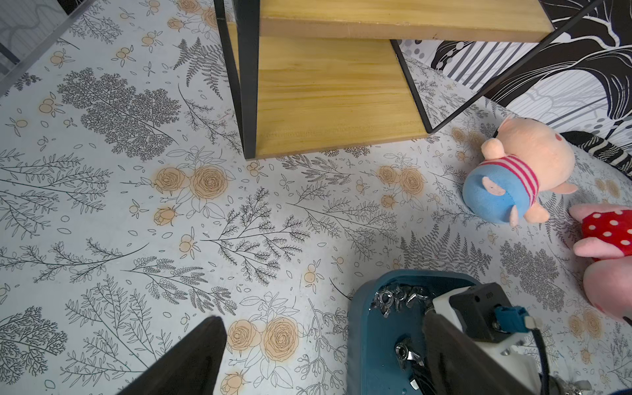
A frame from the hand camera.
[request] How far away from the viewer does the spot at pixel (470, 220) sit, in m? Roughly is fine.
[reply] around 0.36 meters
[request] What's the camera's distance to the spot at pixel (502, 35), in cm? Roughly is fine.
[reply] around 20 centimeters
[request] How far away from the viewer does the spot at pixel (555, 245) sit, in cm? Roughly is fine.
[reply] around 39 centimeters
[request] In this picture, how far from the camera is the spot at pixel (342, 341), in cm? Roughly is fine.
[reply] around 25 centimeters
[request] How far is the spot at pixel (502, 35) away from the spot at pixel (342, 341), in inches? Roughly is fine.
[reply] around 13 inches
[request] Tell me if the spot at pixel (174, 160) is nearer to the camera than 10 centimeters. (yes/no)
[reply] no
